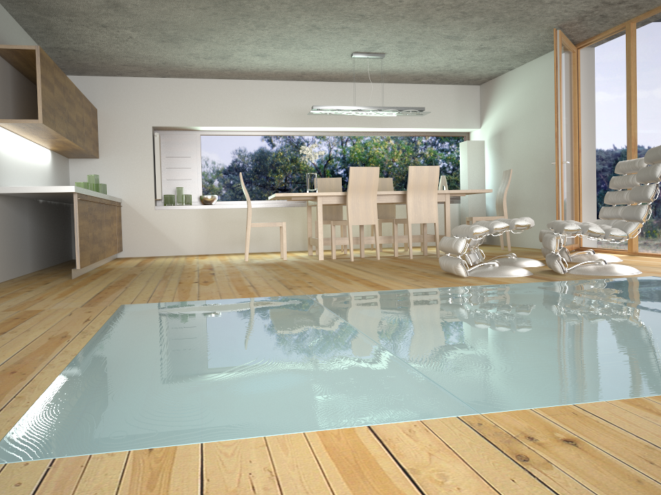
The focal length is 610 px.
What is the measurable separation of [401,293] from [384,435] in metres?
2.45

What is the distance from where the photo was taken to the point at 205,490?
1.12 metres

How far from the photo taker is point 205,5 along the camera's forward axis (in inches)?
219

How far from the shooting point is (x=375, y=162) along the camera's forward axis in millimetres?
9492

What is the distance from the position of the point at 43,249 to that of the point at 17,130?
158 cm

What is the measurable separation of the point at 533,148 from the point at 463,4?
9.26 feet

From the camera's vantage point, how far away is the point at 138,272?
5889 millimetres

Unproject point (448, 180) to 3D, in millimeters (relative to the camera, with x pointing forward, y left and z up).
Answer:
(9761, -1890, 1073)

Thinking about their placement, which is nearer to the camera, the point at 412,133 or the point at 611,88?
the point at 412,133

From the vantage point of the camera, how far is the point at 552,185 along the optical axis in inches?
297

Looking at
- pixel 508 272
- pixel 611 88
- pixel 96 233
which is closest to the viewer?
pixel 508 272

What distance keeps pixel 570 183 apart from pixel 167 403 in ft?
20.6

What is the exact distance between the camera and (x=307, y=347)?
2302 millimetres

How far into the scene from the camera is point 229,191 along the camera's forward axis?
29.6 feet

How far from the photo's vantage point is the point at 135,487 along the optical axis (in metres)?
1.14

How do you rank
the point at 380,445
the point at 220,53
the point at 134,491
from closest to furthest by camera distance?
the point at 134,491
the point at 380,445
the point at 220,53

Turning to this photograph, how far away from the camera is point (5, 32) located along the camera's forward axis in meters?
5.54

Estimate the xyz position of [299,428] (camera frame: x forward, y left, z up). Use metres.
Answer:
(1.42, 0.07, -0.42)

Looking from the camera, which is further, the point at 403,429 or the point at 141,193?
the point at 141,193

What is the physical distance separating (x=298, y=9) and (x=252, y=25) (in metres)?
0.66

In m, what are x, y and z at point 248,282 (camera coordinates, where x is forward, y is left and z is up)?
(4.68, 0.63, -0.27)

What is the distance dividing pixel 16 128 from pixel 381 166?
5426 mm
